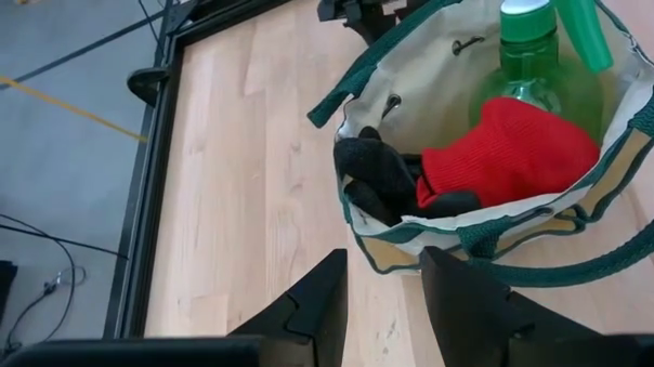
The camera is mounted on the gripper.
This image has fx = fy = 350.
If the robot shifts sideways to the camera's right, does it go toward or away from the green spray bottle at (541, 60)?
toward
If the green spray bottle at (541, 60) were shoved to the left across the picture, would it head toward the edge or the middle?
the middle
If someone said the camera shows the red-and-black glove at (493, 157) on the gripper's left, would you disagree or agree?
disagree
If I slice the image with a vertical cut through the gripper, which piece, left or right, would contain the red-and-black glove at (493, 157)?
right
